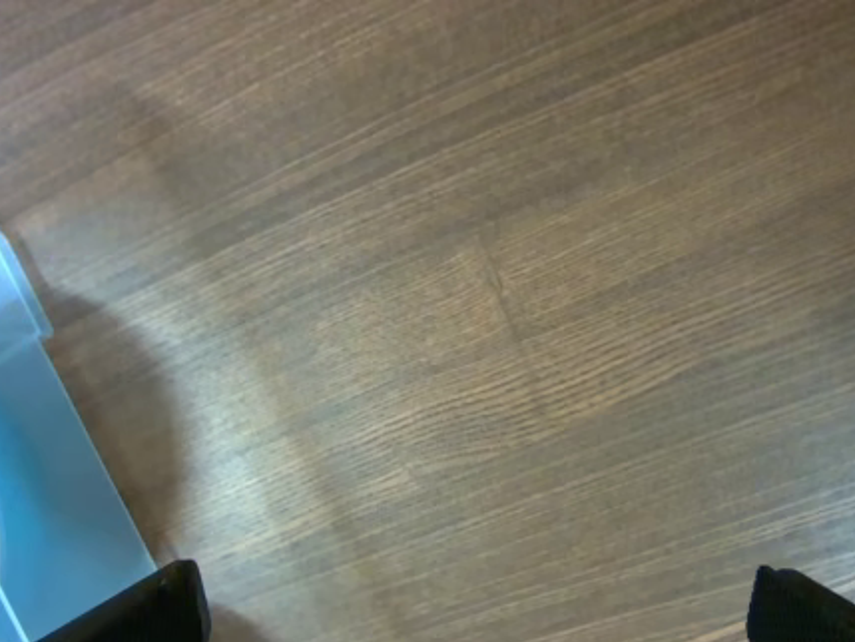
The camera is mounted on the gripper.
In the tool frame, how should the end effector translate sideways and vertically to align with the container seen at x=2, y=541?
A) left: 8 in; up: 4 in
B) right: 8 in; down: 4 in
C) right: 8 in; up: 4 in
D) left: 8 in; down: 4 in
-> D
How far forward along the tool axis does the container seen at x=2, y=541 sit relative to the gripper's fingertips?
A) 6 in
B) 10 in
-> A
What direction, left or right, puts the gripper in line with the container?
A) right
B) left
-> B
